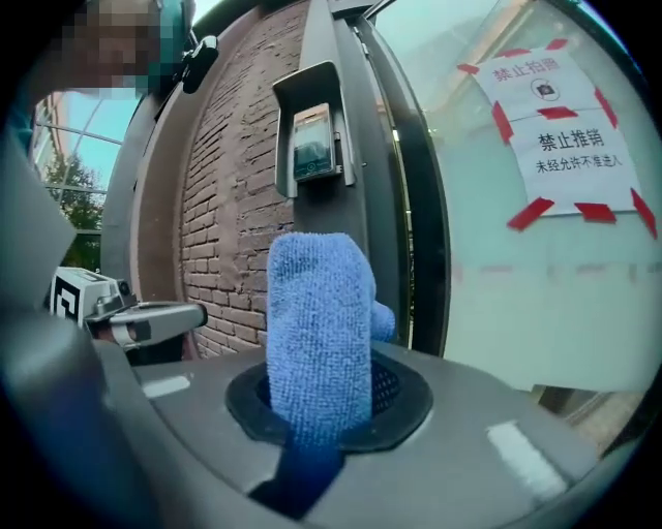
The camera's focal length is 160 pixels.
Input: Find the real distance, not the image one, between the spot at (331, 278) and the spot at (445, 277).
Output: 366 mm
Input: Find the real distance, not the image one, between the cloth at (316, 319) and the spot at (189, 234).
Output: 904 mm
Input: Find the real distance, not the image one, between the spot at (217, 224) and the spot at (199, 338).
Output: 636 mm
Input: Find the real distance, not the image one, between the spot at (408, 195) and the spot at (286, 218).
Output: 337 mm
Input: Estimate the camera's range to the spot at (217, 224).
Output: 521 mm
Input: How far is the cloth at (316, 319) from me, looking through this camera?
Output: 43 mm
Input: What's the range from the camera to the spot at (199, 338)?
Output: 641 mm
